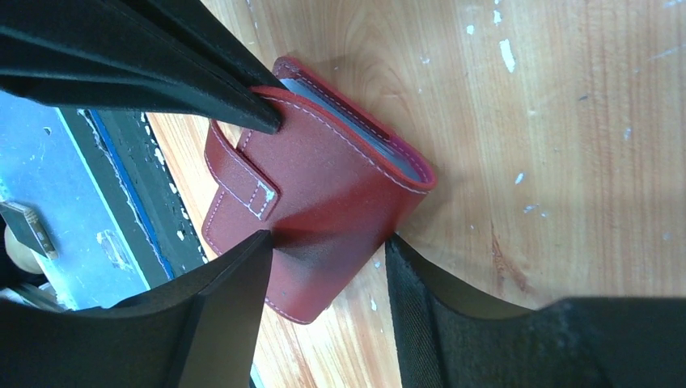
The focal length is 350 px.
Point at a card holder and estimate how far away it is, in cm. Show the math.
Location: (324, 182)
Edges: (241, 137), (372, 254)
Apparent size = sqrt((372 - 241)^2 + (254 - 137)^2) = 176 px
Physical size: about 6.8 cm
Distance from the camera = focal length * physical size / apparent size = 350 * 6.8 / 176 = 13.5 cm
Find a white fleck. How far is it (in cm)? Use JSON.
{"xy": [506, 50], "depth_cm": 10.0}
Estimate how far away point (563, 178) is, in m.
0.105
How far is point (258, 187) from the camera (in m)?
0.139
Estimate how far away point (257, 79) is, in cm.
11.1
